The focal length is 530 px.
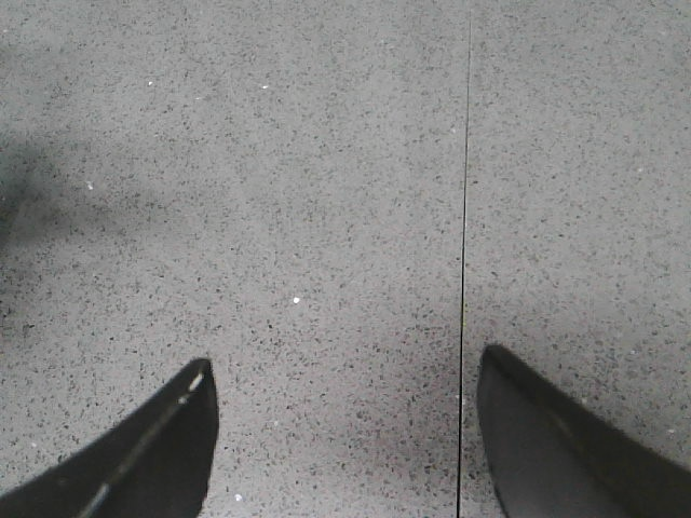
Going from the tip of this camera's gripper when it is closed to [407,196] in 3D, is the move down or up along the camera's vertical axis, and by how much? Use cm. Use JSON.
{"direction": "up", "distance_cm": 6.6}

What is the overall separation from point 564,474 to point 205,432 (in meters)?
0.06

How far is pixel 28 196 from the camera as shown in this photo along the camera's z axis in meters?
0.40

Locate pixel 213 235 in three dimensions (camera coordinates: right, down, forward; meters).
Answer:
(-0.090, -0.007, 0.370)

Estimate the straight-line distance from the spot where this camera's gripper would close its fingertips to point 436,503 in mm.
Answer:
208

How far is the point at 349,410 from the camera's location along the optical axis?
313mm

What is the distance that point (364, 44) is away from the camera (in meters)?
0.42

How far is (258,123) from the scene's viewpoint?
0.40 meters

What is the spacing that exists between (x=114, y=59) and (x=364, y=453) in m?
0.37

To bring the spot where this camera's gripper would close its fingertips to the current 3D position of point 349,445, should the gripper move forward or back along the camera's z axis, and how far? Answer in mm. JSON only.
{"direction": "forward", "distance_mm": 189}

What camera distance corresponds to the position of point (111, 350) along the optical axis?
13.60 inches

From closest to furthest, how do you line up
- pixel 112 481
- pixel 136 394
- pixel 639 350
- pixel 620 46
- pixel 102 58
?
1. pixel 112 481
2. pixel 639 350
3. pixel 136 394
4. pixel 620 46
5. pixel 102 58

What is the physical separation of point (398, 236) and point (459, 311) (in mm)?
63

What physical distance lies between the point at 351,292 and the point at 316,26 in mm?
232

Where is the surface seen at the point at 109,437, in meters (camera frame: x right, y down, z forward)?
(-0.036, 0.029, 0.082)

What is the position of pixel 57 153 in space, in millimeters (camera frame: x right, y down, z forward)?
(-220, -72, 415)

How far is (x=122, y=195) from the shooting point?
0.39 m

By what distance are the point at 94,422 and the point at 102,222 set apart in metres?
0.14

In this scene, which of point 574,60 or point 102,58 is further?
point 102,58

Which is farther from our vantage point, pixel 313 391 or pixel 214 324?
pixel 214 324

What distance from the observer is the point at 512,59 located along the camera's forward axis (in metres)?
0.40

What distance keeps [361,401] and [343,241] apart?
0.10m

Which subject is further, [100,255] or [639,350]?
[100,255]

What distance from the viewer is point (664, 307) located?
1.035ft

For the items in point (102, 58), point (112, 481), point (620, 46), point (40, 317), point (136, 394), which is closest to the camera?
point (112, 481)

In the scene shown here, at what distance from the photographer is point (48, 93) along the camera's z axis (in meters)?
0.44

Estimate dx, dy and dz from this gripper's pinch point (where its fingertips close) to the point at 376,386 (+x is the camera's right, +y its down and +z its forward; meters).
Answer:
(0.017, 0.051, 0.200)
